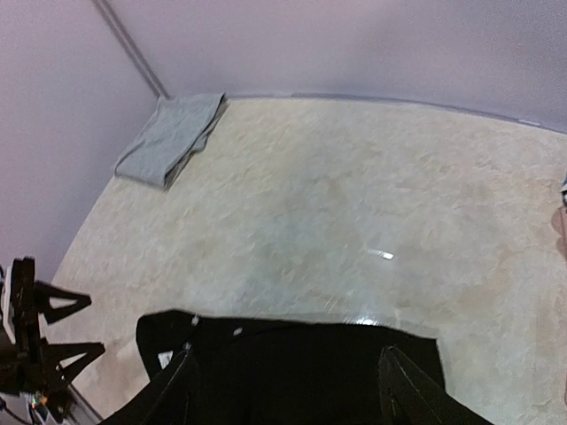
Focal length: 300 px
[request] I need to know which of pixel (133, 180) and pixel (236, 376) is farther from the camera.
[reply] pixel (133, 180)
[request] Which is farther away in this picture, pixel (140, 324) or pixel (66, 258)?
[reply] pixel (66, 258)
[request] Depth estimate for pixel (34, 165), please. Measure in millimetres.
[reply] 513
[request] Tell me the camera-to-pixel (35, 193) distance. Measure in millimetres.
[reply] 526
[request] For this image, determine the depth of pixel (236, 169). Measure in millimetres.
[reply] 542
